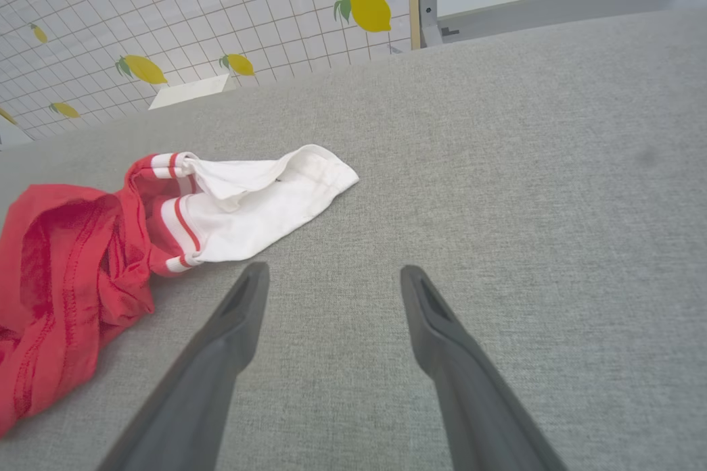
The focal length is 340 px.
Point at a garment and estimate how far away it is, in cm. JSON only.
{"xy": [8, 333], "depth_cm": 21.4}
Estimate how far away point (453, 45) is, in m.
0.313
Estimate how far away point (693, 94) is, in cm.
21.1
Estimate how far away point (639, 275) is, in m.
0.159
